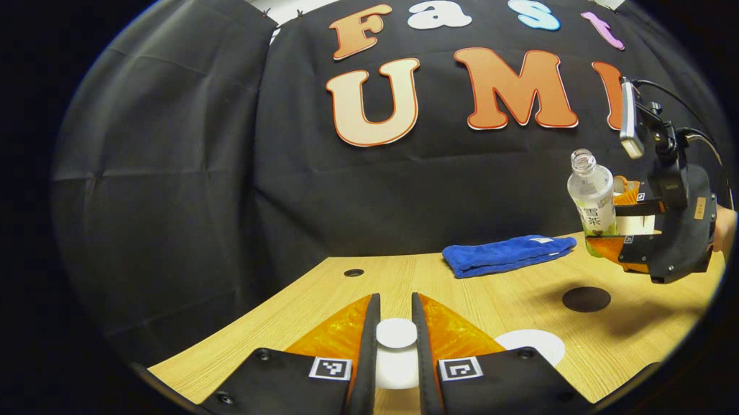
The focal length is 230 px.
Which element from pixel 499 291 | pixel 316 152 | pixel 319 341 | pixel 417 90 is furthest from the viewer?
pixel 316 152

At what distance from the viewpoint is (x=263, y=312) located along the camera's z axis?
0.395 metres

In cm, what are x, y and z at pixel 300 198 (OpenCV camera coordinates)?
(-24.7, -3.4, 79.9)

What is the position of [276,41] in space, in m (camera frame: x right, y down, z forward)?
(-0.503, -0.931, 0.795)

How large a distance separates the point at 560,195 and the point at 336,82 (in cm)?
88.3

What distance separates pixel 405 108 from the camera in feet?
2.126

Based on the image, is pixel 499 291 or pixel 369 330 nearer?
pixel 369 330

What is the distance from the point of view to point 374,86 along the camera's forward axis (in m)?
0.675

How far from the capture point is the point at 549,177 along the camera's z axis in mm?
537

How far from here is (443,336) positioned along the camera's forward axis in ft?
0.309

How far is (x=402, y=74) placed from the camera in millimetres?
631

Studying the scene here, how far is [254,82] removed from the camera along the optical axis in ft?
2.499

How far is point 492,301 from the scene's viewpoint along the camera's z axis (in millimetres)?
371

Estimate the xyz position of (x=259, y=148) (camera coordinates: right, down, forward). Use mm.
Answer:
(-436, -254, 799)

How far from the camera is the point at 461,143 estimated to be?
610 mm

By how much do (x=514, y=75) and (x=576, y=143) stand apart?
316 millimetres

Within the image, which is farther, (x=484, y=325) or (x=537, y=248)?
(x=537, y=248)

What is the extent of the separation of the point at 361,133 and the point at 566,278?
29.30 inches

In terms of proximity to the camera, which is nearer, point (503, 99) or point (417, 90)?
point (503, 99)

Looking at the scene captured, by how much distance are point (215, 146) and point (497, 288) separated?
889 mm

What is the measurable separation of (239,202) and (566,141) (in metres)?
1.077

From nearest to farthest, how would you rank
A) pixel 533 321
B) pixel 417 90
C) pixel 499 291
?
pixel 533 321
pixel 499 291
pixel 417 90

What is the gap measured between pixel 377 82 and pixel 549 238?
787mm
